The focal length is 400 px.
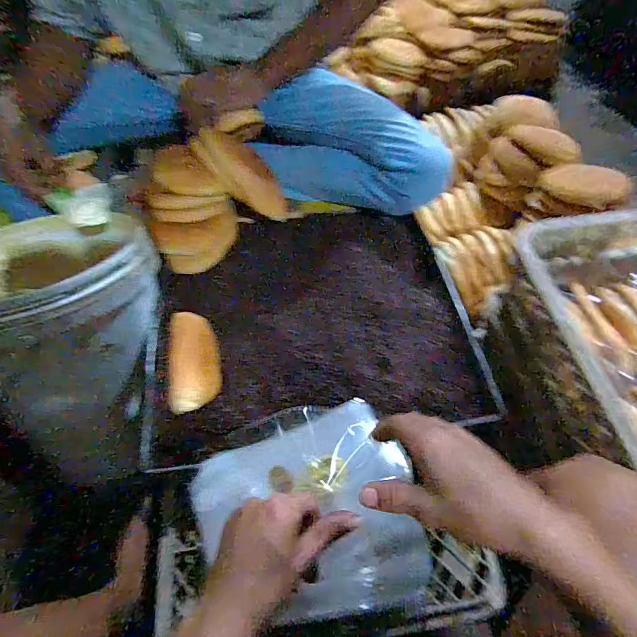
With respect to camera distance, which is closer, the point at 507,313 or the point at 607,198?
the point at 507,313

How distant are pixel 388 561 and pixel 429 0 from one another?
5.847ft

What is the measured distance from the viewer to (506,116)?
95.2 centimetres

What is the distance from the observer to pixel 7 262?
24.22 inches

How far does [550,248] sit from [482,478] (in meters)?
0.441

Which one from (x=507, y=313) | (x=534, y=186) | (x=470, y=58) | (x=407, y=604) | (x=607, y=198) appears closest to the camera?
(x=407, y=604)

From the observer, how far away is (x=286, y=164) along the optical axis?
2.307 ft

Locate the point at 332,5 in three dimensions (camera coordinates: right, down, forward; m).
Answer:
(0.023, -0.514, 0.652)

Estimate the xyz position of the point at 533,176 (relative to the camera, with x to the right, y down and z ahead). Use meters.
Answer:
(0.483, -0.320, 0.895)

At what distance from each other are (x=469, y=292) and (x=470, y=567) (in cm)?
53.1

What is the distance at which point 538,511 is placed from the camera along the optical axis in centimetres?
25.1

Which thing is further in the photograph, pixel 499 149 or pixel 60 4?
pixel 499 149

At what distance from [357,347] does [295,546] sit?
323 millimetres

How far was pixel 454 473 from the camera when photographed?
27.3cm

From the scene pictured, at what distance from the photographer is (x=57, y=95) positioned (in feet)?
2.249

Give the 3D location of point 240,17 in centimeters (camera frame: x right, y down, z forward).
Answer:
(-12.9, -49.6, 65.4)

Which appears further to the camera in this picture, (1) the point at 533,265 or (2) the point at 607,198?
(2) the point at 607,198

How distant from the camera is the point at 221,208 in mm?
674

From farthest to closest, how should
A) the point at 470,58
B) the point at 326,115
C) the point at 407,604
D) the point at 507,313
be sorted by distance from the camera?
the point at 470,58 → the point at 326,115 → the point at 507,313 → the point at 407,604

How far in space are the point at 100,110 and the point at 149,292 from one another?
0.376 meters

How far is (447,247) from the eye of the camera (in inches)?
35.46

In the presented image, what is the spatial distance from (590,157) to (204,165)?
1508 mm

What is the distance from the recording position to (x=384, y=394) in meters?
0.544
